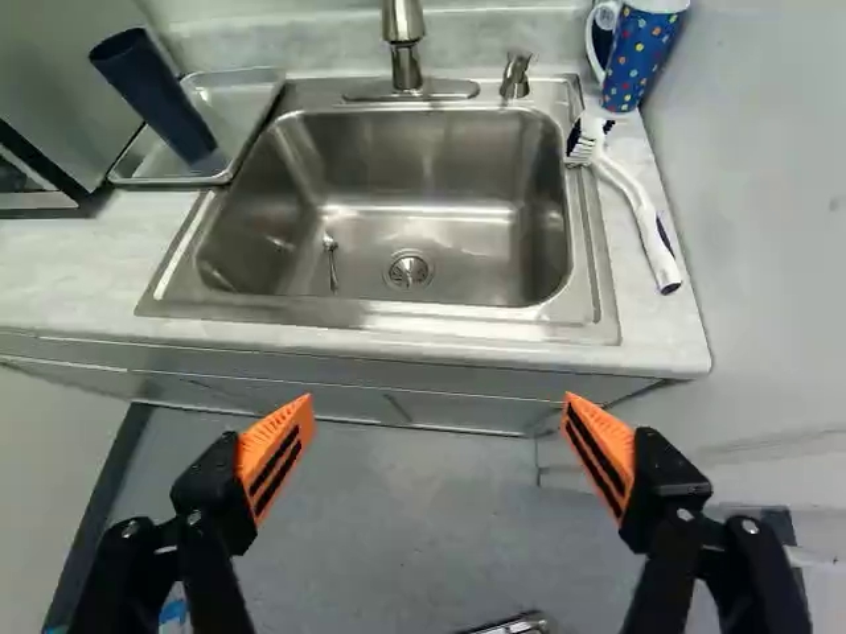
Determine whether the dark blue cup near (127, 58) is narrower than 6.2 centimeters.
no
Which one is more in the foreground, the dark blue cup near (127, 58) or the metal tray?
The closer one is the dark blue cup.
